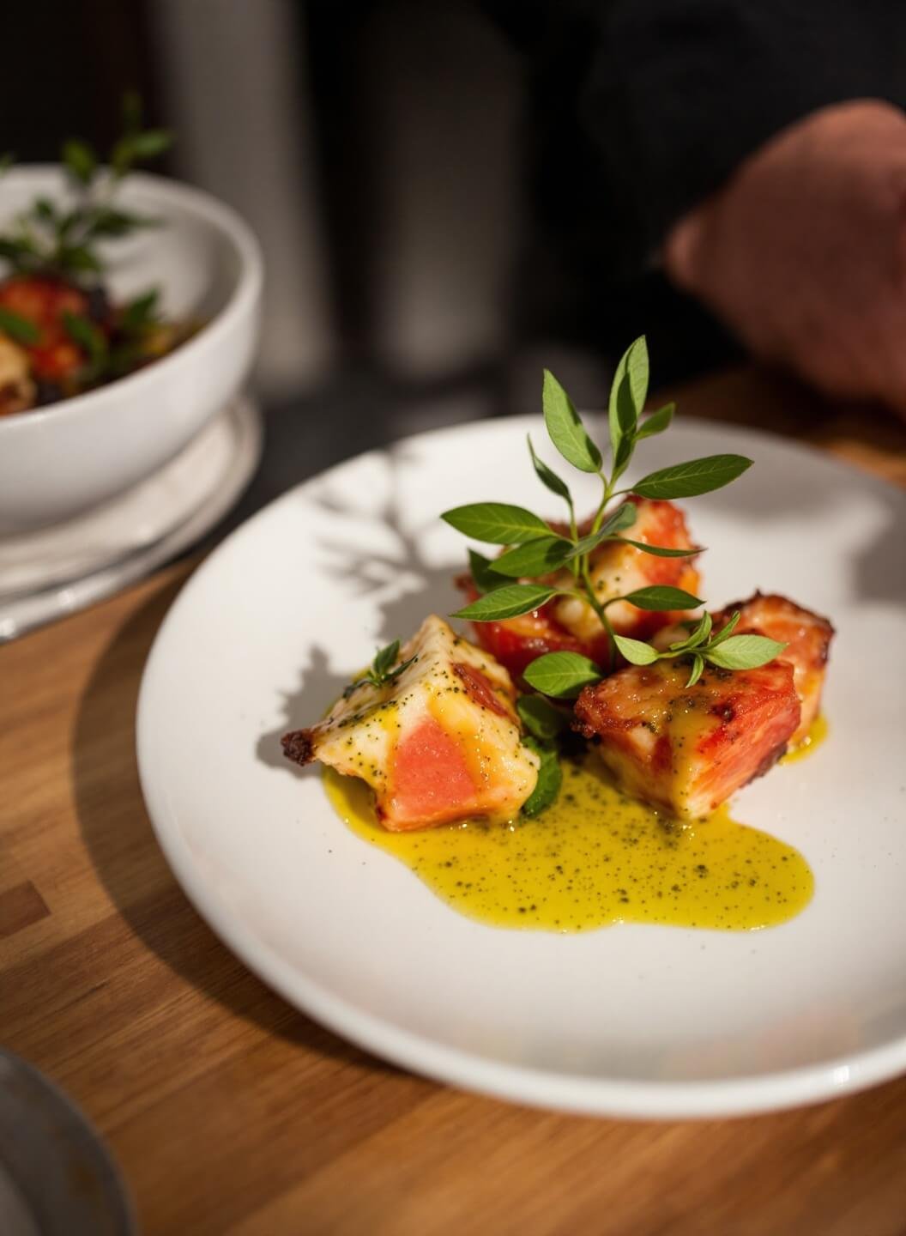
Question: distance camera the seared lobster chunk at x=429, y=736
(in mm)
Answer: About 422 millimeters.

Question: Relative to the camera, is the surface at x=121, y=644 nearer than the green leaf at x=627, y=402?
Answer: No

Question: Which object lies further away from the lens, the surface at x=113, y=709 or the sauce pool on plate?
Answer: Probably the surface at x=113, y=709.

